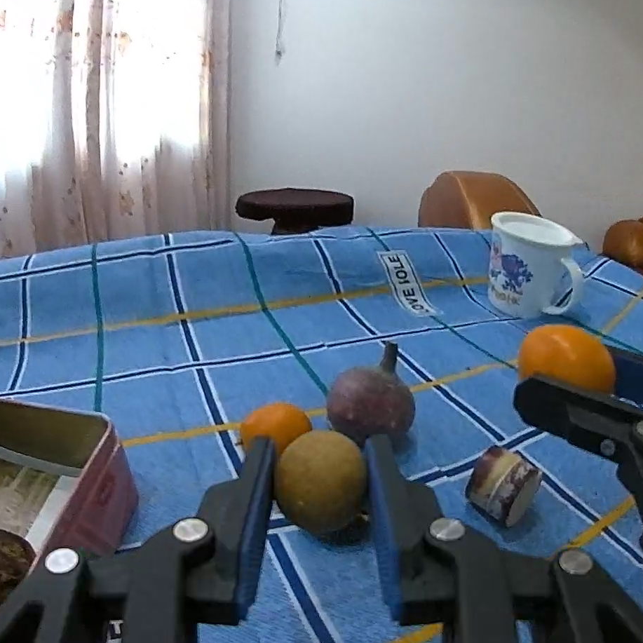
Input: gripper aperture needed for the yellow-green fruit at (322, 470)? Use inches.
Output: 0.9
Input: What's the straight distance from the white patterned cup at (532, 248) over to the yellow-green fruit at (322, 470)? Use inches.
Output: 14.7
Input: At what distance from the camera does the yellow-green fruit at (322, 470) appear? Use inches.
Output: 4.1
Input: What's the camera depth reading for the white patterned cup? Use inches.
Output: 15.1
